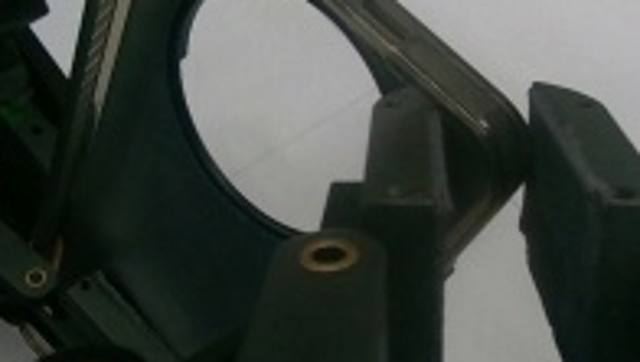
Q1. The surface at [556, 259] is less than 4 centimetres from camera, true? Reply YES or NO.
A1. NO.

